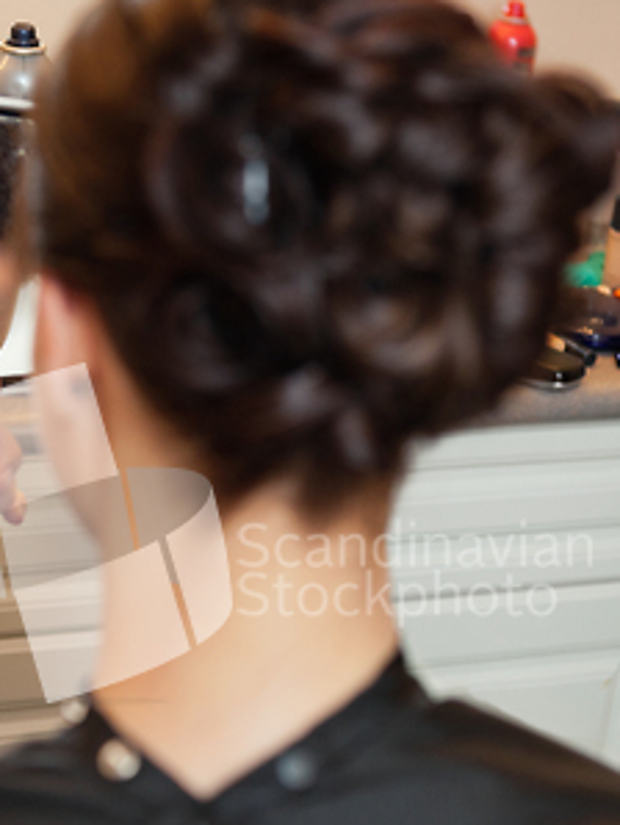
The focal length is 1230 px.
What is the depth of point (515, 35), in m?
1.57
